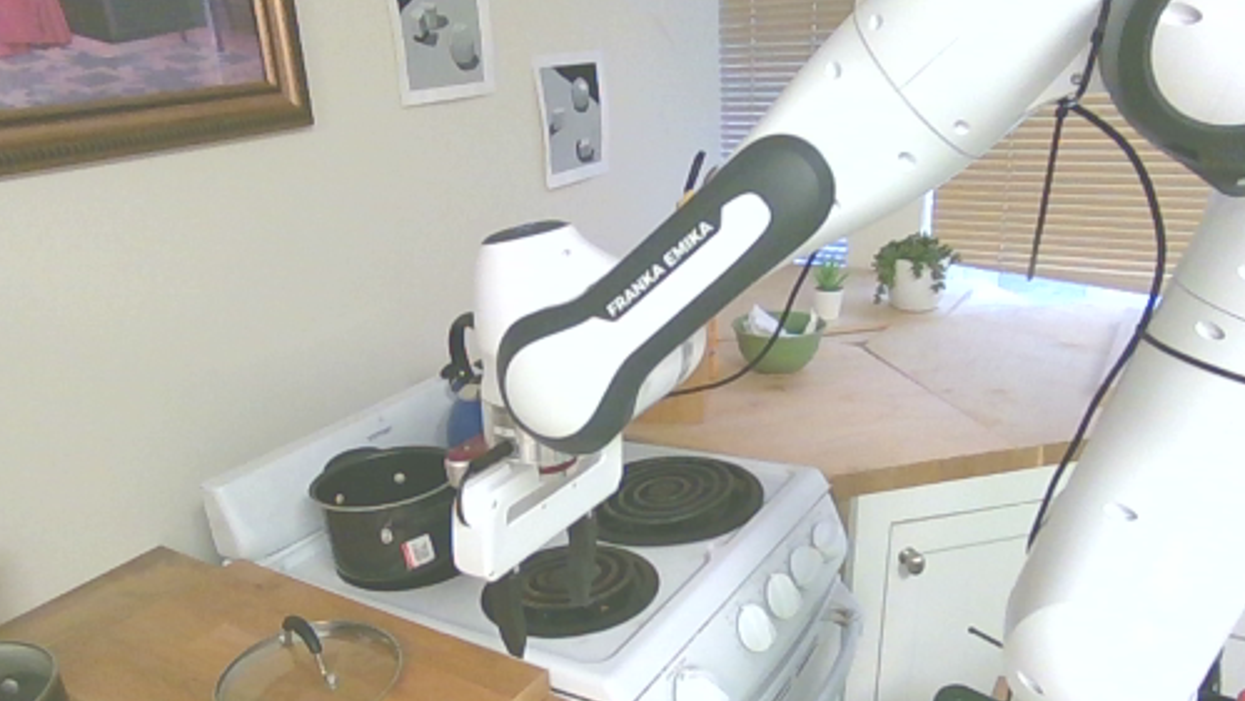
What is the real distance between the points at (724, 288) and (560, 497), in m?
0.294
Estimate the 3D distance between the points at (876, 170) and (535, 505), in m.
0.371
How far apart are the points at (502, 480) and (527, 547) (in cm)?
6.5
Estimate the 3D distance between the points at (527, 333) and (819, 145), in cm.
20.9
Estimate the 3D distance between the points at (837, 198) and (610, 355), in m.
0.160
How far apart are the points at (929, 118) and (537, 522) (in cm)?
41.2
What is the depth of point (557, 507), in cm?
82.6
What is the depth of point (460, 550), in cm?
76.8
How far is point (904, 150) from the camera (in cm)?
55.2
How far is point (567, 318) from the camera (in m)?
0.626
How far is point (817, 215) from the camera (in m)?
0.558
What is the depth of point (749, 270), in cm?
57.4
